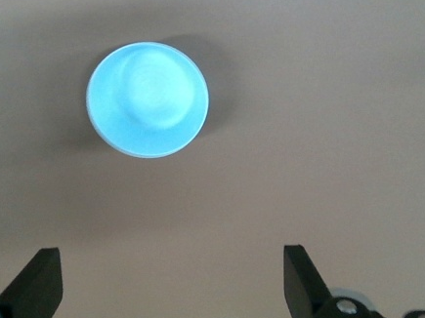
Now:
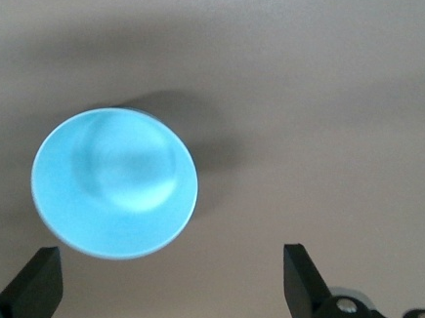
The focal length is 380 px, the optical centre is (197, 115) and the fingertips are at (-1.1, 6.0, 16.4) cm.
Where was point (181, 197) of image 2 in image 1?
[194, 115]
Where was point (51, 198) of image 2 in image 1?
[98, 112]
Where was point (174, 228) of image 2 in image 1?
[188, 135]
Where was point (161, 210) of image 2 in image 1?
[177, 126]
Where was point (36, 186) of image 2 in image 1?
[90, 101]
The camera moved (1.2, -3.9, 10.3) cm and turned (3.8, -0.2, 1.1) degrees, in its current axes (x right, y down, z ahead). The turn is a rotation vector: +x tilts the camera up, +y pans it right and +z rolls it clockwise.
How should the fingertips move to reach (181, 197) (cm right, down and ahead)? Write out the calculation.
In image 1: (194, 115)
Lens distortion: small
Corrected for the turn = (194, 115) rotated by (-3.8, 0.2, -1.1) degrees = (196, 140)
Disparity in y = 140 - 197 = -57 px
Pixels from centre = 140 - 115 = 25 px
Depth = (focal length × move down - pixels from centre × move ahead) / disparity = (380 × (-3.9) - 25 × 10.3) / (-57) = (-1482 - 257.5) / (-57) = -1739.5 / (-57) = 30.5 cm
Right of the camera = (x - centre x) × depth / focal length = (181 - 197) × 30.5 / 380 = -1.3 cm
Down from the camera = (y - centre y) × depth / focal length = (197 - 115) × 30.5 / 380 = 6.6 cm
Offset = (right, down, depth) - fingertips = (-1.3, 6.6, 30.5) - (-1.1, 6.0, 16.4) = (-0.2, 0.6, 14.1) cm
Between the fingers? no
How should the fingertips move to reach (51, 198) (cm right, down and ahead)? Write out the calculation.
In image 1: (98, 112)
Lens distortion: small
Corrected for the turn = (98, 112) rotated by (-3.8, 0.2, -1.1) degrees = (99, 139)
Disparity in y = 139 - 198 = -59 px
Pixels from centre = 139 - 115 = 24 px
Depth = (focal length × move down - pixels from centre × move ahead) / disparity = (380 × (-3.9) - 24 × 10.3) / (-59) = (-1482 - 247.2) / (-59) = -1729.2 / (-59) = 29.3 cm
Right of the camera ≈ -11.4 cm
Down from the camera ≈ 6.5 cm
Offset = (right, down, depth) - fingertips = (-11.4, 6.5, 29.3) - (-1.1, 6.0, 16.4) = (-10.3, 0.5, 12.9) cm
Between the fingers? no
